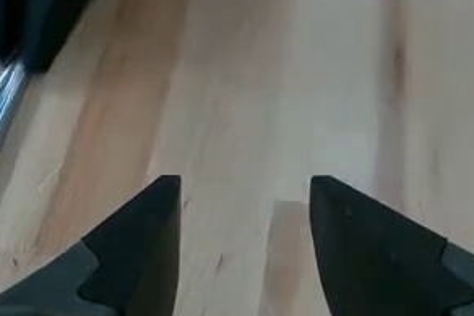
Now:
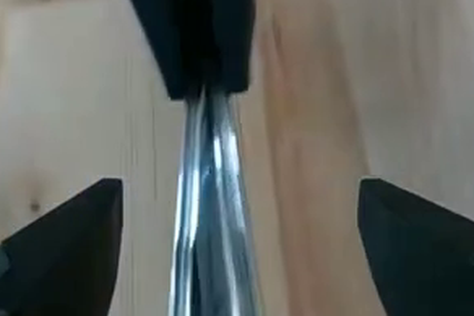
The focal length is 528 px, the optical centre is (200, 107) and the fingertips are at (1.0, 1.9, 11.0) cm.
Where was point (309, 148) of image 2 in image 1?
[132, 62]
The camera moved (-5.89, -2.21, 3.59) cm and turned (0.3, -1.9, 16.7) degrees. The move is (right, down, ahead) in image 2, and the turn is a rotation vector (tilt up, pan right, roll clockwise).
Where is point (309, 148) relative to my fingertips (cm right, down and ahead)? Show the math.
Match in image 1: (132, 62)
Lens distortion: small
Corrected for the turn = (132, 62) rotated by (-0.3, 1.9, -16.7) degrees = (140, 84)
Shift in x = 140 - 309 = -169 px
Pixels from centre = 140 - 200 = -60 px
Depth = (focal length * move right - pixels from centre * move ahead) / shift = (528 * (-5.89) - (-60) * 3.59) / (-169) = (-3109.92 - (-215.4)) / (-169) = -2894.52 / (-169) = 17.1 cm
Right of the camera = (x - centre x) * depth / focal length = (309 - 200) * 17.1 / 528 = 3.5 cm
Down from the camera = (y - centre y) * depth / focal length = (148 - 107) * 17.1 / 528 = 1.3 cm
From the fingertips = (right, down, depth) - fingertips = (3.5, 1.3, 17.1) - (1.0, 1.9, 11.0) = (2.5, -0.6, 6.1) cm
Is that point where the fingertips would close? no
